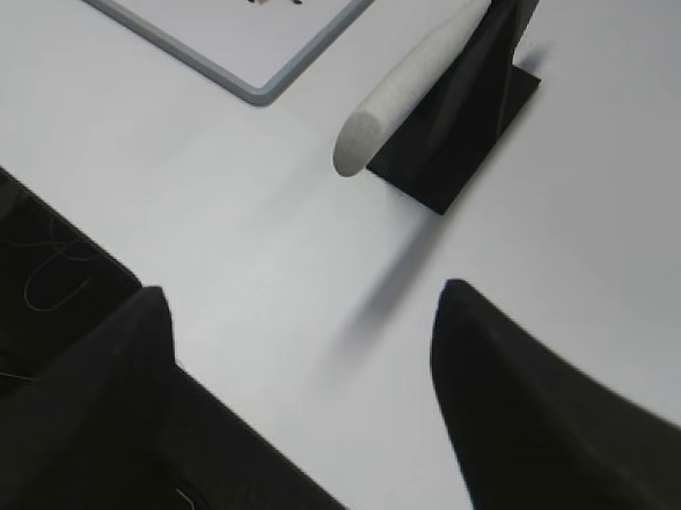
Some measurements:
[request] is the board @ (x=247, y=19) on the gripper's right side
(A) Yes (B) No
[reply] (B)
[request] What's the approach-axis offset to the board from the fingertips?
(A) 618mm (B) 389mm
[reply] (B)
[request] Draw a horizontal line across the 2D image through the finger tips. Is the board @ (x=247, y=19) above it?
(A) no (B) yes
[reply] (B)
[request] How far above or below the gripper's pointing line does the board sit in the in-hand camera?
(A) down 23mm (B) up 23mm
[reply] (B)
